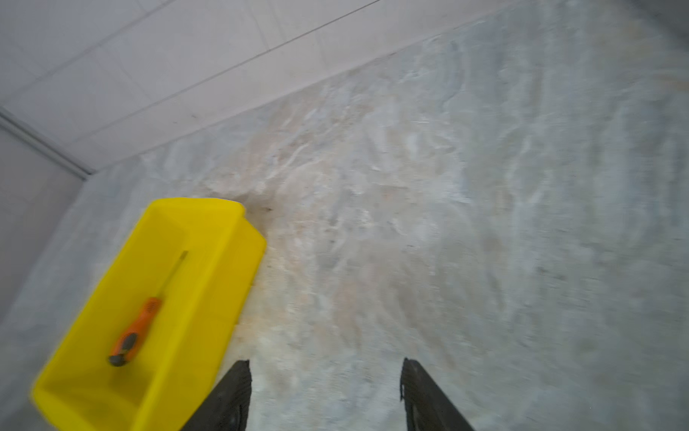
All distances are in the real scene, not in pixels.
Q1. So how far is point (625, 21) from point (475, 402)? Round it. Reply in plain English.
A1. Roughly 46cm.

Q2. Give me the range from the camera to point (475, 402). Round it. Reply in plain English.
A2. Point (475, 402) sits about 20cm away.

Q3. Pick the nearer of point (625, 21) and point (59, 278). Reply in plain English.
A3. Looks like point (625, 21).

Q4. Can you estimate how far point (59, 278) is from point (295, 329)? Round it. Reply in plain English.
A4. Approximately 58cm.

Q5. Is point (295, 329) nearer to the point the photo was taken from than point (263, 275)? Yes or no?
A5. Yes

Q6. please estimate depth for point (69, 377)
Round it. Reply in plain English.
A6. Its depth is about 27cm.

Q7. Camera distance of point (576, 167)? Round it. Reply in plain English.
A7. Depth: 27cm.

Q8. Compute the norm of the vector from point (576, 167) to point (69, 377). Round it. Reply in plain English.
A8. About 59cm, straight-line.

